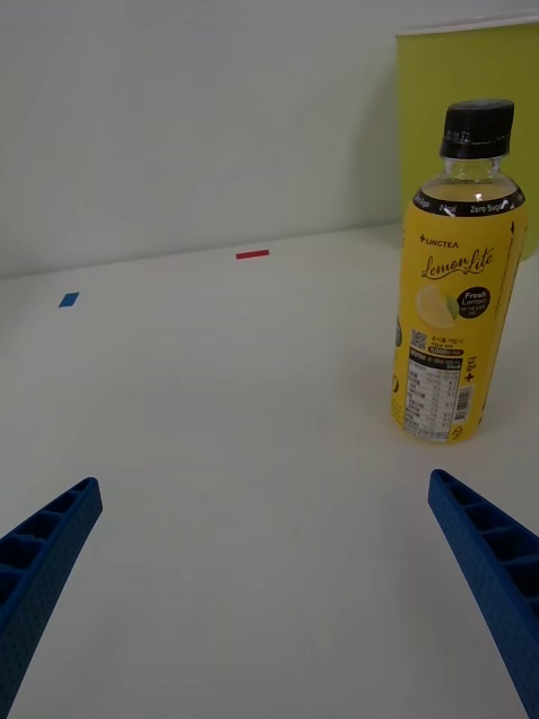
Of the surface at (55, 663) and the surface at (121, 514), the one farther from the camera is the surface at (121, 514).
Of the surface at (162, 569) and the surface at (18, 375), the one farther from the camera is the surface at (18, 375).
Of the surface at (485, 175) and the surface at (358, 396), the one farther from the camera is the surface at (358, 396).
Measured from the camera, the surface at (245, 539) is twenty-seven centimetres away.
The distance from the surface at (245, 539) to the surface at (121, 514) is nine centimetres.
